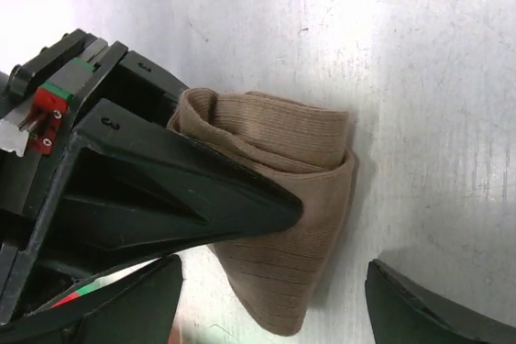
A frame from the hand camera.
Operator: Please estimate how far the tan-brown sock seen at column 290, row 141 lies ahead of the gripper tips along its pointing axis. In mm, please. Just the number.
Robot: 29
